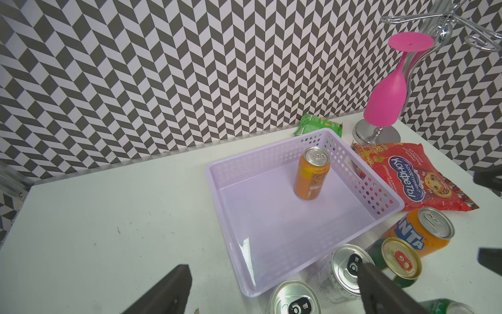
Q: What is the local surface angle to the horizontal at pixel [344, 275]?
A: 9°
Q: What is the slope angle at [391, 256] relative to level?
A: 8°
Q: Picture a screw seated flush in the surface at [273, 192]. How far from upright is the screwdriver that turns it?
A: 1°
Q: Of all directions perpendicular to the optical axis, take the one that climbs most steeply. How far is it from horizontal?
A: 44°
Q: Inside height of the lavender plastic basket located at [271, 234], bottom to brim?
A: 81 millimeters
